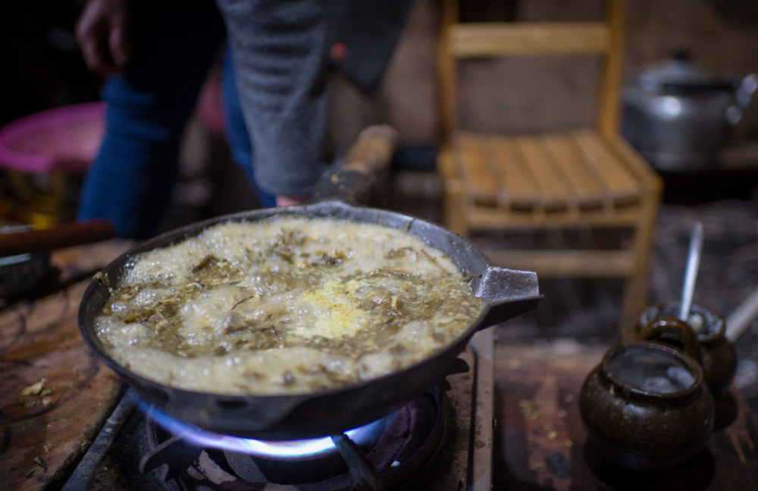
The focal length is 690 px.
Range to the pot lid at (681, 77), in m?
It's 1.309 meters away.
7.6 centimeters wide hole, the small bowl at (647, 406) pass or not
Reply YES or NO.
NO
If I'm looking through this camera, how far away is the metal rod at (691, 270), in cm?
It's roughly 65.5 centimeters from the lens.
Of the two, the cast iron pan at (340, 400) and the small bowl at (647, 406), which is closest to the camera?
Closer: the cast iron pan
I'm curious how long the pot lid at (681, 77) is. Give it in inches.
It's about 7.0 inches long.
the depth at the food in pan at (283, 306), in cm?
Approximately 51.0 centimeters.
